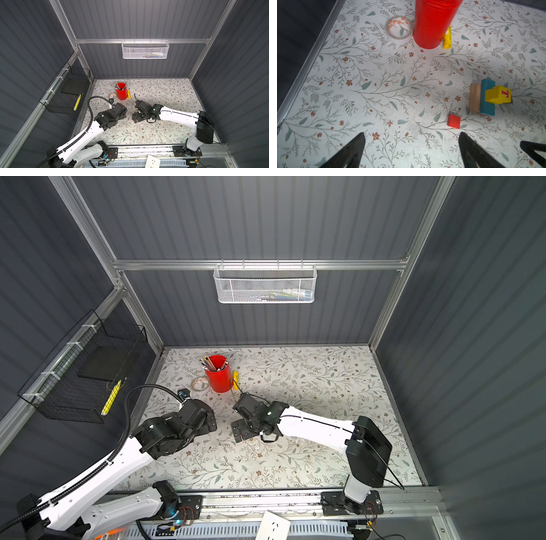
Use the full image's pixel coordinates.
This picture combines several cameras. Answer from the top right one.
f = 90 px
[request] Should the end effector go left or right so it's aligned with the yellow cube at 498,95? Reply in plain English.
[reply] Relative to the gripper, the yellow cube at 498,95 is on the right.
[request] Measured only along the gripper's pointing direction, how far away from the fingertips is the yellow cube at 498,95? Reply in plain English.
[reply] Moving straight along its axis, the tool tip reaches the level of the yellow cube at 498,95 after 11.7 cm.
